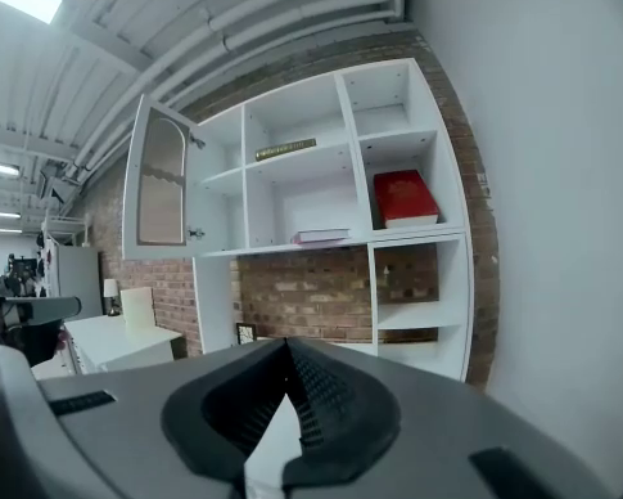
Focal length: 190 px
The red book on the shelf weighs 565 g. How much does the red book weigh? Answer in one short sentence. The red book weighs 565 g.
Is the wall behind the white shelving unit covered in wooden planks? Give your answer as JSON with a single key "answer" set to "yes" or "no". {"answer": "no"}
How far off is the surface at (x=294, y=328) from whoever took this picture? About 95.0 cm
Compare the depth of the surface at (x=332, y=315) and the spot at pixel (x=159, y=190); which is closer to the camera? The spot at pixel (x=159, y=190)
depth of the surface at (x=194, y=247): About 73.6 cm
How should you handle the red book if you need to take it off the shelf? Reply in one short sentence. Grip it firmly by its closed sides and slide it out slowly so that it doesn't fall open or drop.
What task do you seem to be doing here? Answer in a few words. Handling books on a shelf
